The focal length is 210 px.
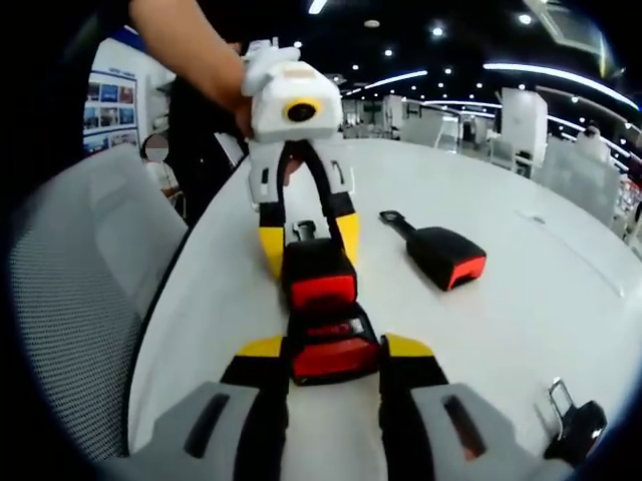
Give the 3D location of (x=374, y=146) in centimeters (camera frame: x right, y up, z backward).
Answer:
(25.1, 53.2, -103.8)

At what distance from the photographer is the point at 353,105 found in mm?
5492

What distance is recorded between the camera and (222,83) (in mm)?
158

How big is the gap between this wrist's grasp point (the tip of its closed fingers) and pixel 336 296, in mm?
31

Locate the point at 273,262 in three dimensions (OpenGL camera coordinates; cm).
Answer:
(-4.6, -1.4, -17.4)

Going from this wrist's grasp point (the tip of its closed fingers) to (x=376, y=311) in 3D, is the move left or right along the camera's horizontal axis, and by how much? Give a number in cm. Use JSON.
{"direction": "right", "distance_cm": 3.2}

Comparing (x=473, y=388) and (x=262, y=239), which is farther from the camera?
(x=262, y=239)

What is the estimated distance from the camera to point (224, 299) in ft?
0.547

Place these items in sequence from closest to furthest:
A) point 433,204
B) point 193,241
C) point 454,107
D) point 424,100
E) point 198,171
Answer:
1. point 193,241
2. point 433,204
3. point 198,171
4. point 454,107
5. point 424,100

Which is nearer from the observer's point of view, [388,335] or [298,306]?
[388,335]

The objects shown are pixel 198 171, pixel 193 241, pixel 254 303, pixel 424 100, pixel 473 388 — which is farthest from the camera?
pixel 424 100

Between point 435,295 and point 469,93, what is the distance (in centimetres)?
670.3

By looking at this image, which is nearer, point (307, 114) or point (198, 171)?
point (307, 114)

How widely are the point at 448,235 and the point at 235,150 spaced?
1.230 metres

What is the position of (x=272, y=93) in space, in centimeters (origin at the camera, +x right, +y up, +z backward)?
(-4.0, 10.9, -11.9)

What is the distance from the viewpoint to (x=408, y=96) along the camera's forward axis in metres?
4.843

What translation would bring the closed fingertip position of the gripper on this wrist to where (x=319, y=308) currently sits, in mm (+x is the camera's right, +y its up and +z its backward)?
(-10, 21, -5)

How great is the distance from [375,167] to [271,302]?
0.505 metres

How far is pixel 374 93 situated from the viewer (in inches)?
200.18

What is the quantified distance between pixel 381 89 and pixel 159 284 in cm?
692.1

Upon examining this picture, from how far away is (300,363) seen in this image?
95 millimetres

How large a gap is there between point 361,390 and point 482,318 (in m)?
0.108

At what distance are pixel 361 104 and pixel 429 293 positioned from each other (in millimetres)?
6889

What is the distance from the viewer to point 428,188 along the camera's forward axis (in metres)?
0.388

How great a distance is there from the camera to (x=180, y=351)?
0.383 feet

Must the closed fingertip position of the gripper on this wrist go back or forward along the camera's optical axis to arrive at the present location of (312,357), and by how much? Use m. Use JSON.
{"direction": "back", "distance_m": 0.030}

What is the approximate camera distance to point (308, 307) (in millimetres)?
134
